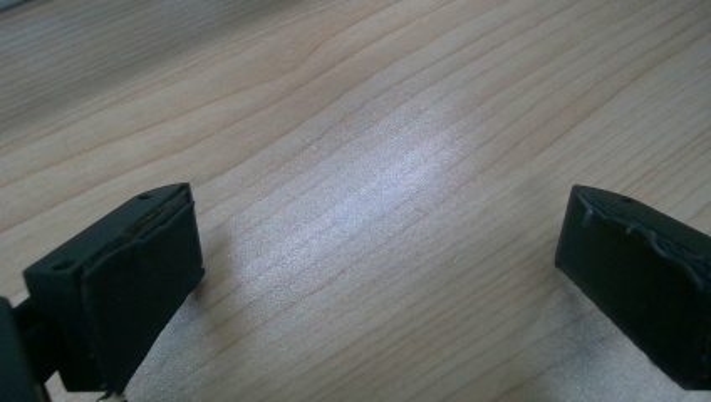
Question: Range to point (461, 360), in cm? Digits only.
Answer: 9.2

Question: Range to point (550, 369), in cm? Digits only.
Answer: 9.2

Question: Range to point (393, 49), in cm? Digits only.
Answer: 12.9

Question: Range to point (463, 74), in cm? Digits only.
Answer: 12.6

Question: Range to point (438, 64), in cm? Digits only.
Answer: 12.7

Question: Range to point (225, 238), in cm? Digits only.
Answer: 10.3

